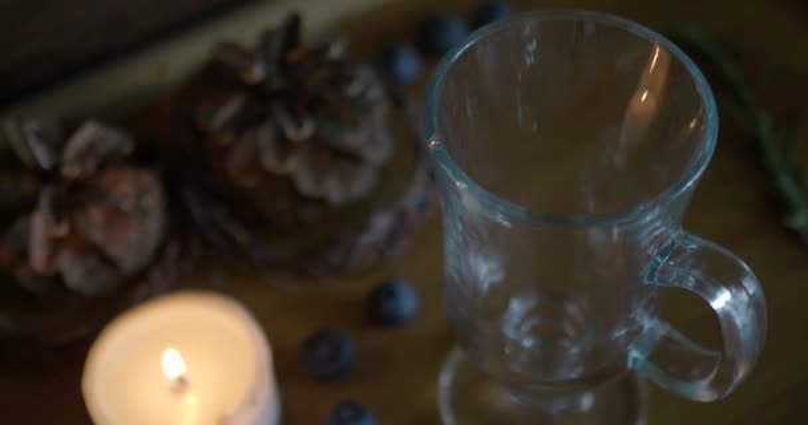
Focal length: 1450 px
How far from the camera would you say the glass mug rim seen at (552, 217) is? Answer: 35 cm
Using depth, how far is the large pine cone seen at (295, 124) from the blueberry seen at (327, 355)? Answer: 7 cm
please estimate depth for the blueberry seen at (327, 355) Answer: 44 cm
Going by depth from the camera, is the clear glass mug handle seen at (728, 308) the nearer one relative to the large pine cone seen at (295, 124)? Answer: yes
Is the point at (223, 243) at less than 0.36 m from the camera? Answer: no
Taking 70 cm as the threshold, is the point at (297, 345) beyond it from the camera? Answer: no
